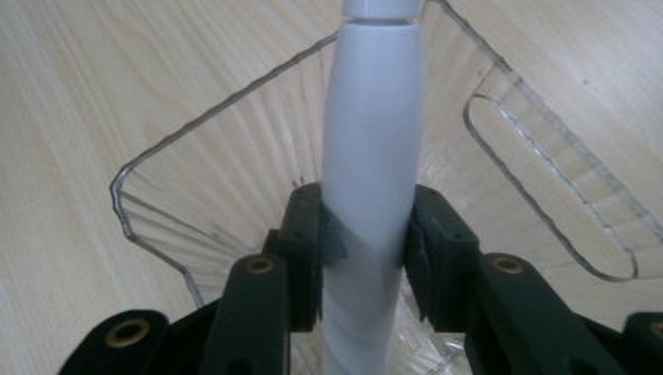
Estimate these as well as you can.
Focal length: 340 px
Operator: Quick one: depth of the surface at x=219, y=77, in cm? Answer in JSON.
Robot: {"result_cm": 20.6}
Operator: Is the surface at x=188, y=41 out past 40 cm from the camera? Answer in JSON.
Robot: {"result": false}
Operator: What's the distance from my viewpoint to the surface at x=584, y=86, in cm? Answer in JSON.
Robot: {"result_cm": 20.8}
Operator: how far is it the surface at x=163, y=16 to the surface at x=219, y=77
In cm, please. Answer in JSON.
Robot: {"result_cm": 6.1}
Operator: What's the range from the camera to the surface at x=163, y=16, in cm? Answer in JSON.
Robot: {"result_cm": 21.9}
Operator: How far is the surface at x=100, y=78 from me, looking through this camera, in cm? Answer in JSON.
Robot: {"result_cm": 20.5}
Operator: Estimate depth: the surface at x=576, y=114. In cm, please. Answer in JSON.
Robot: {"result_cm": 20.2}
